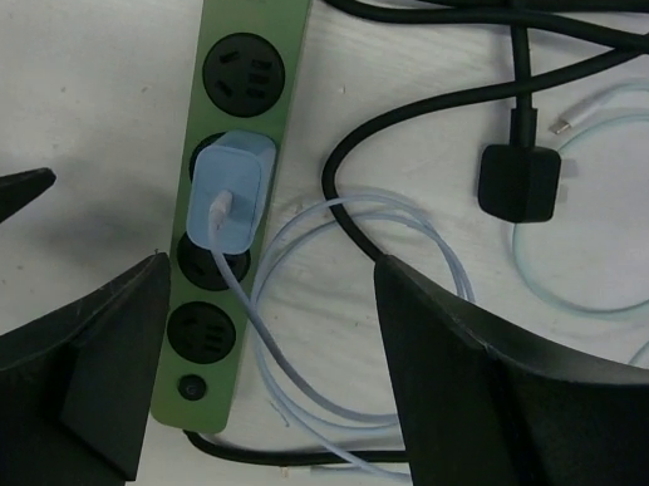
[request] Imagine a barrier running down the right edge of the frame. Which would be nearer to it sideways, the socket located at (x=242, y=24) or the loose black plug located at (x=517, y=181)?
[reply] the loose black plug
[request] Starting your eye at the loose black plug located at (x=517, y=181) in the image and moving it to the socket located at (x=242, y=24), does your gaze move left or right?
[reply] left
[request] Which is safer from a crop that removes the top part of the photo, the socket located at (x=242, y=24) or the loose black plug located at (x=517, y=181)?
[reply] the loose black plug
